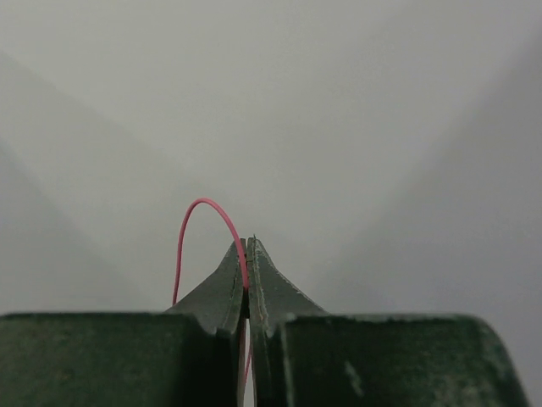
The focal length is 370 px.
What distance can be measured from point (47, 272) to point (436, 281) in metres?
0.70

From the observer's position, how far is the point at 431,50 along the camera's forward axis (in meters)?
0.40

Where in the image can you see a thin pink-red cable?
[204,201]

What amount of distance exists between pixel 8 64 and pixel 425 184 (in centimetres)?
65.0

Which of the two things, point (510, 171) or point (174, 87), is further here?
point (174, 87)

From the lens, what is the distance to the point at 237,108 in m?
0.48

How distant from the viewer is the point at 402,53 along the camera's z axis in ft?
1.34

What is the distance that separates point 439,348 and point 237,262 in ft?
0.30

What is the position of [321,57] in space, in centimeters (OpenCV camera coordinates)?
(5.9, -17.2, 43.3)

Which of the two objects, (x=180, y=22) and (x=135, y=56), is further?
(x=135, y=56)

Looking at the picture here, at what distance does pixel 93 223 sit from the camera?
0.63 metres

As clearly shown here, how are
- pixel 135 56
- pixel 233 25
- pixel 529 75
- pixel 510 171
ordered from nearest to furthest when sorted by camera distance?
pixel 529 75, pixel 510 171, pixel 233 25, pixel 135 56

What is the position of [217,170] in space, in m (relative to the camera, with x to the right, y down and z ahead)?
(-0.078, -0.048, 0.521)

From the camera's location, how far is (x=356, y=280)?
1.693 feet

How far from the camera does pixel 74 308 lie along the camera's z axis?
0.72 m

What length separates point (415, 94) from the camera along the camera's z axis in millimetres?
418

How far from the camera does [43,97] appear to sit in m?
0.56

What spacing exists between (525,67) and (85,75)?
55.8cm
